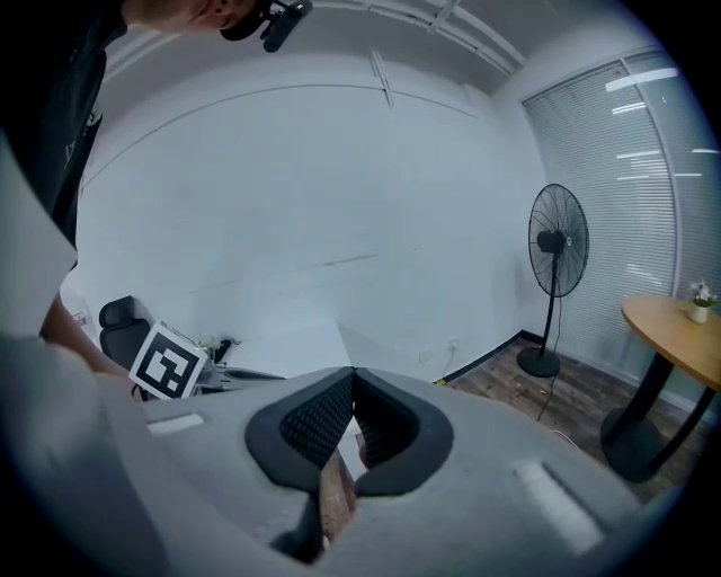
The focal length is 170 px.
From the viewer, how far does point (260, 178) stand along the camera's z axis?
2.211 feet

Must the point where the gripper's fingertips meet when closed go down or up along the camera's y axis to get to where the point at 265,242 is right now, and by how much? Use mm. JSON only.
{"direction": "up", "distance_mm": 255}

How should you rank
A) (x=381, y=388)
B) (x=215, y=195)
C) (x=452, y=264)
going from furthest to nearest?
1. (x=452, y=264)
2. (x=215, y=195)
3. (x=381, y=388)

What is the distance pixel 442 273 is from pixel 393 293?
1.164ft

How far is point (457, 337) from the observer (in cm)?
112.7

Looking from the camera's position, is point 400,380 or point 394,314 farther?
point 394,314

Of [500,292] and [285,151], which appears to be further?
[500,292]

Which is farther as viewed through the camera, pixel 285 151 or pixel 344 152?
pixel 344 152

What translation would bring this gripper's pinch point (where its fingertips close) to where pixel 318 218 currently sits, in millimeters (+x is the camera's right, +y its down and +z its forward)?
(-181, -378, 669)

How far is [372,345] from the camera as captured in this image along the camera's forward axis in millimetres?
952

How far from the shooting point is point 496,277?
3.774ft

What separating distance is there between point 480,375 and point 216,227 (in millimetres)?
2060

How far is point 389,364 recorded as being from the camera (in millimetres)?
1006

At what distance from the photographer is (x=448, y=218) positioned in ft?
3.132

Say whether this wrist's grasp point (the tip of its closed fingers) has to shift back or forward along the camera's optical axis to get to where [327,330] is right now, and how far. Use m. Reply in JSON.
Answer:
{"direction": "forward", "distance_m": 0.684}

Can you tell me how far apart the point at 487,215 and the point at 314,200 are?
1.210m

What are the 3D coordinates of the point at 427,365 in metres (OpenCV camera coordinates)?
(0.495, 0.565, 1.094)

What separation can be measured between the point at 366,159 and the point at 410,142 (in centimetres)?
33.3

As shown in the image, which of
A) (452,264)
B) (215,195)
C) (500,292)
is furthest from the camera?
(500,292)

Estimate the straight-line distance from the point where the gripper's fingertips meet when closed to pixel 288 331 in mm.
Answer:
817

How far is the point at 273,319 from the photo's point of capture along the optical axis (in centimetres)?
79.6

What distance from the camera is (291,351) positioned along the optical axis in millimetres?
645

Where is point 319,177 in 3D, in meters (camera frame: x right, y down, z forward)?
(-0.187, -0.531, 0.744)

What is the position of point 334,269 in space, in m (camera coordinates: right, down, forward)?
(-0.116, -0.079, 0.834)

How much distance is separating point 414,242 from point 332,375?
937 mm

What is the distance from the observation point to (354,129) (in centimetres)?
73.5

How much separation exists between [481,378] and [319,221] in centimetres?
165.6
